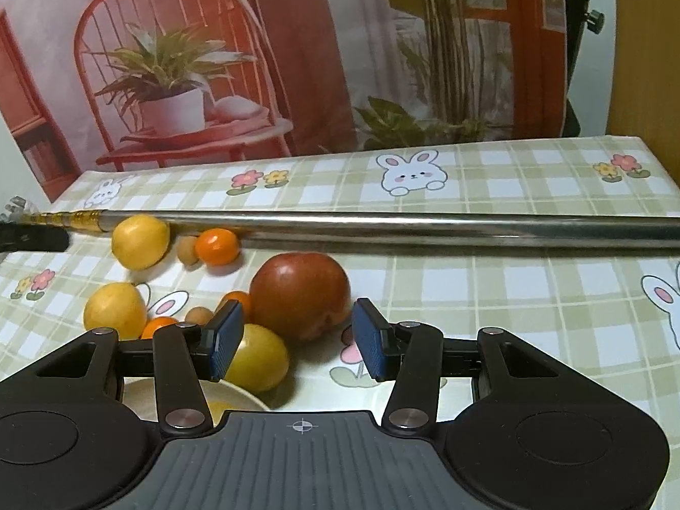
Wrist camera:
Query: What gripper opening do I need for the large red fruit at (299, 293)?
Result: 2.7 inches
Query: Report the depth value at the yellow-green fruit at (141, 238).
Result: 14.1 inches
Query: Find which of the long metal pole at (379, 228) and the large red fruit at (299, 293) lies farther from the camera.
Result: The long metal pole
